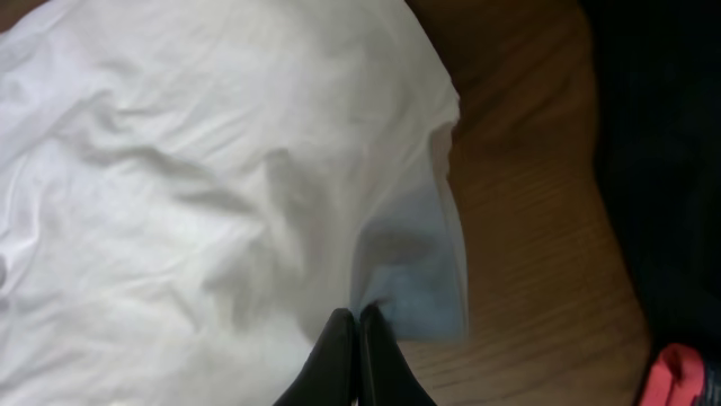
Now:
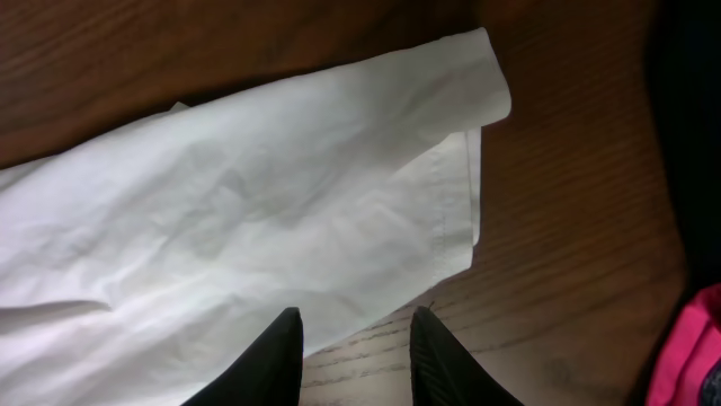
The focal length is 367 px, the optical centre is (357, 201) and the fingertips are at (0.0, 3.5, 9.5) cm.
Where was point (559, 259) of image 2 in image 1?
[543, 322]
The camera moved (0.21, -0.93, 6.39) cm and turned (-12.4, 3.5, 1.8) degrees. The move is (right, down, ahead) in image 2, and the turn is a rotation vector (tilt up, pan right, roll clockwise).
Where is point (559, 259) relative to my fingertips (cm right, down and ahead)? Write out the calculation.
Same point in image 1: (543, 322)
Lens distortion: small
With the camera's turn undone = (543, 322) rotated by (12.4, -3.5, -1.8) degrees = (511, 231)
Parallax in x = 511 − 559 = -48 px
Pixels from centre = 511 − 357 = 154 px
Depth = (focal length × move right − pixels from centre × move ahead) / parallax = (367 × 0.21 − 154 × 6.39) / (-48) = (77.07 − 984.06) / (-48) = -906.99 / (-48) = 18.9 cm
Right of the camera = (x − centre x) × depth / focal length = (559 − 357) × 18.9 / 367 = 10.4 cm
Down from the camera = (y − centre y) × depth / focal length = (259 − 201) × 18.9 / 367 = 3.0 cm
From the fingertips = (right, down, depth) − fingertips = (10.4, 3.0, 18.9) − (0.0, 3.5, 9.5) = (10.4, -0.5, 9.4) cm
Between the fingers? no
